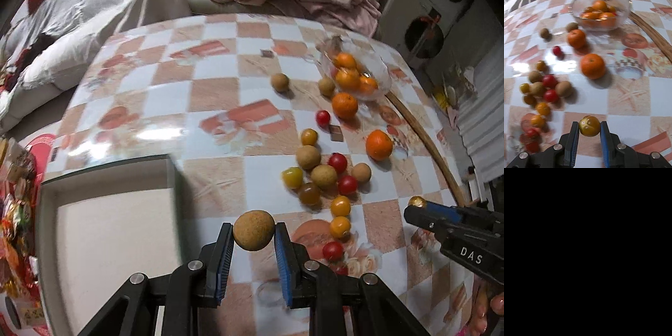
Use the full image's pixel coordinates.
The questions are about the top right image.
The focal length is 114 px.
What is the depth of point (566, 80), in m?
0.190
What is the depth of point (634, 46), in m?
0.183
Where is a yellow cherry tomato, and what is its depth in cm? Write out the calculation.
Position in the image: (589, 126)
Endpoints: (589, 115), (589, 137)
Span in the image = 137 - 115 = 22 px
Physical span ≈ 2.3 cm
Distance = focal length × physical span / span in the image = 114 × 2.3 / 22 = 11.9 cm
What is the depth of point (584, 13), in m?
0.186
